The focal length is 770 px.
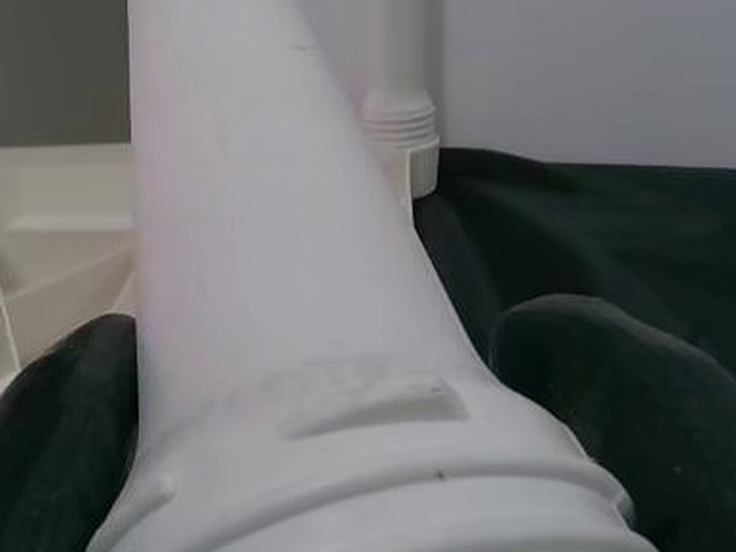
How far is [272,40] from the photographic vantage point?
0.351 ft

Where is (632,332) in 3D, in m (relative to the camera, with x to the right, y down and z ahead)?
(0.026, 0.005, 0.080)

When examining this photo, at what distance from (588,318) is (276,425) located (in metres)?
0.038

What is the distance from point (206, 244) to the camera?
8.1 cm

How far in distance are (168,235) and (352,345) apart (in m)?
0.028

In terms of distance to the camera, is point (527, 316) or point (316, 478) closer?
point (316, 478)

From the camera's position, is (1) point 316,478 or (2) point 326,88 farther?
(2) point 326,88

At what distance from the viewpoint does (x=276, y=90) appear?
0.098m

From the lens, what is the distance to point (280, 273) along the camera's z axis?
0.247ft

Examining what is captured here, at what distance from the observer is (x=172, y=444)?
65 millimetres

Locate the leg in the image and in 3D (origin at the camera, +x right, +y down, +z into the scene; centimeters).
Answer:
(272,292), at (-0.9, 0.2, 7.4)

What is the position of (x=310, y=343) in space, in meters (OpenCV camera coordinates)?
(-0.005, 0.006, 0.069)

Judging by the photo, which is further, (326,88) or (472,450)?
(326,88)

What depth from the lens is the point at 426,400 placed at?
0.064 metres

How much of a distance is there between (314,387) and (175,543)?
16 mm

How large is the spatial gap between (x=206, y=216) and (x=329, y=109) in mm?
26

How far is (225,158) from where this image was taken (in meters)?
0.088

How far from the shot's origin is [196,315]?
75 mm
